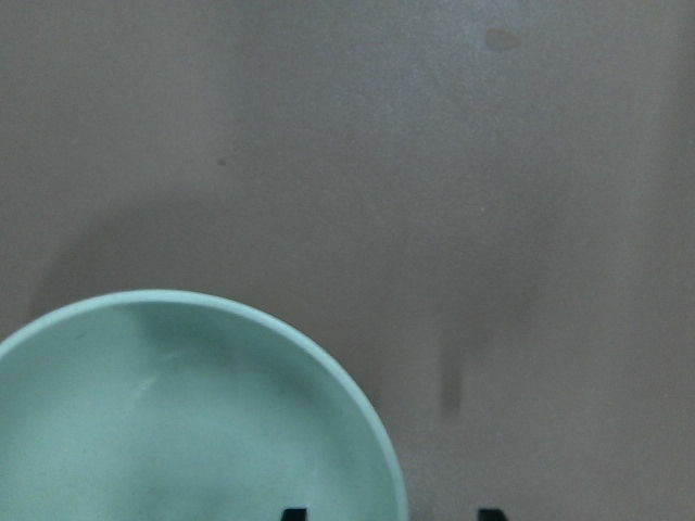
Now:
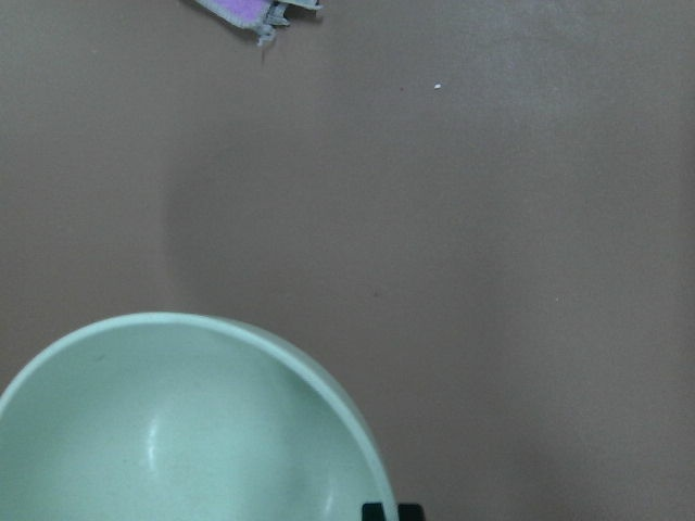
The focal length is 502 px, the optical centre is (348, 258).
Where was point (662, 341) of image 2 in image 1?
[605, 287]
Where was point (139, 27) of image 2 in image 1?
out of view
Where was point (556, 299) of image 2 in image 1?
[480, 209]
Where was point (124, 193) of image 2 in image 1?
out of view
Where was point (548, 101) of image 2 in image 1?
out of view
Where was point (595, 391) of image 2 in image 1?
[509, 345]
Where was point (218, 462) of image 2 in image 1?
out of view
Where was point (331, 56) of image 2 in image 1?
out of view
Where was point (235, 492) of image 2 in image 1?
out of view
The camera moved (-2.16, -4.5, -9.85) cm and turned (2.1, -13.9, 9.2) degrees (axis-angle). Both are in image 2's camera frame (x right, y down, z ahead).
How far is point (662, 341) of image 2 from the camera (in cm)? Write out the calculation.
In image 1: (605, 287)
Lens distortion: small
With the camera's turn undone = (605, 287) rotated by (-2.1, 13.9, -9.2) degrees = (788, 252)
Disparity in x = 788 − 662 = 126 px
Pixels from centre = 788 − 348 = 440 px
Depth = (focal length × move right − pixels from centre × move ahead) / disparity = (502 × (-2.16) − 440 × (-9.85)) / 126 = (-1084.32 − (-4334)) / 126 = 3249.68 / 126 = 25.8 cm
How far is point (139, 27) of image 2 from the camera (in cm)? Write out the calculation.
In image 1: out of view, so can't triangulate
Depth by eye ≈ 31.9 cm
